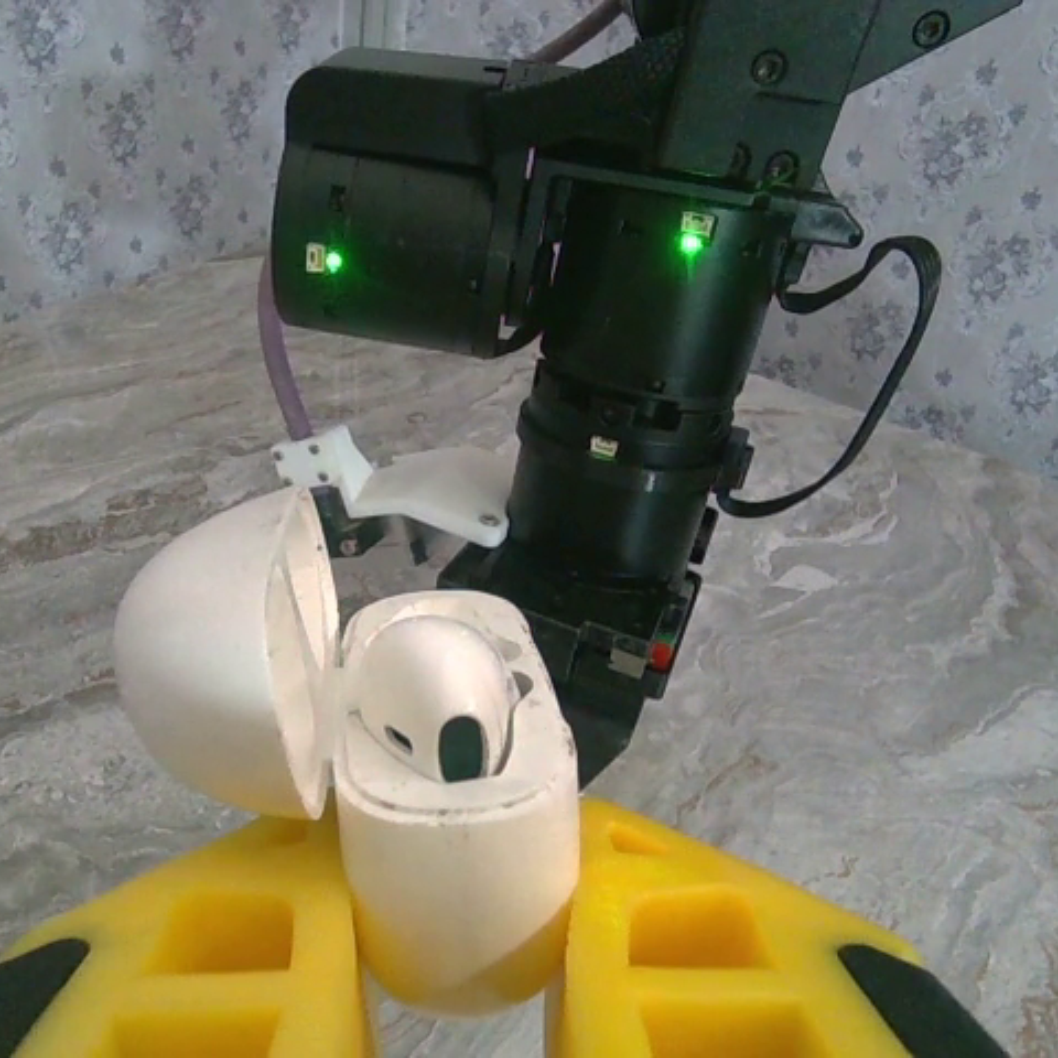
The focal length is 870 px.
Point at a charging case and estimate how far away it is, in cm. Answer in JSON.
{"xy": [457, 827], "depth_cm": 6.2}
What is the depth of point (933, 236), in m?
0.605
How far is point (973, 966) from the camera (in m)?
0.276
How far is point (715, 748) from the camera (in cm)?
33.8
